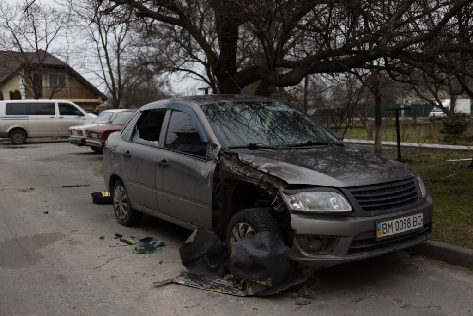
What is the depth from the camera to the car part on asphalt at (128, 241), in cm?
635.9
